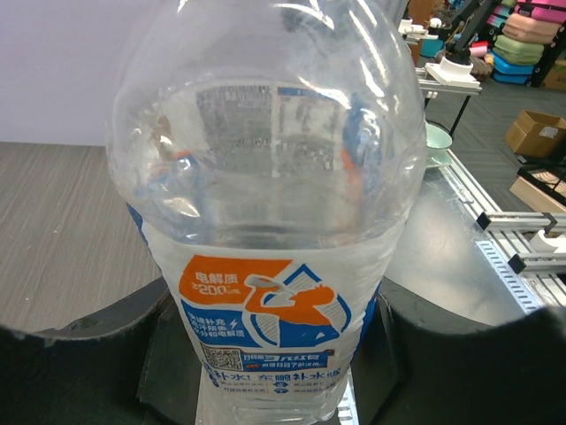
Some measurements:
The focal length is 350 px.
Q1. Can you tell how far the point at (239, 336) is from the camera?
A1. 8 centimetres.

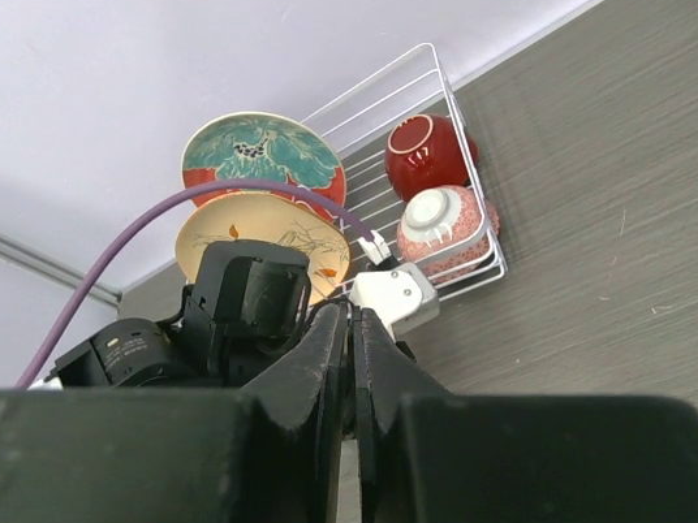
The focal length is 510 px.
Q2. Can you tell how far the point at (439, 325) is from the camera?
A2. 54 centimetres.

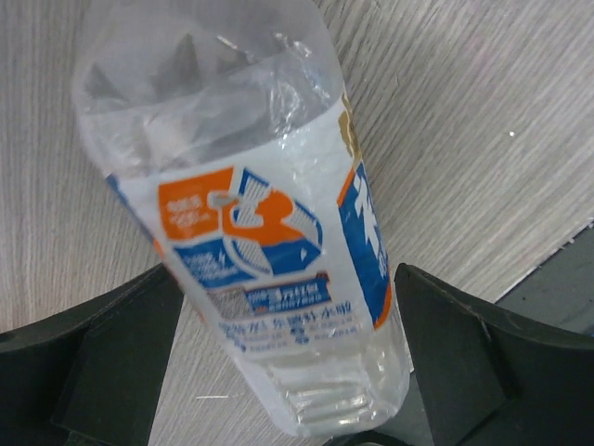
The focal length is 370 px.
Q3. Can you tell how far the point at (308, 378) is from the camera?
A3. 12 centimetres.

